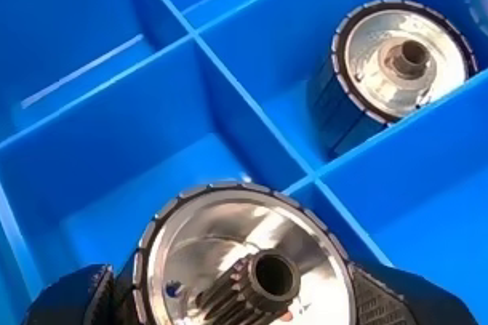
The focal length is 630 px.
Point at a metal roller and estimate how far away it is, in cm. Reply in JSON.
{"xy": [234, 290], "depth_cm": 8.8}
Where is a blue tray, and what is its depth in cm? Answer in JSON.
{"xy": [146, 21], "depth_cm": 18.6}
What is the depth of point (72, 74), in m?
0.199
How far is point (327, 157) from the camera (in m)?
0.166
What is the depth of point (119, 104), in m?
0.154
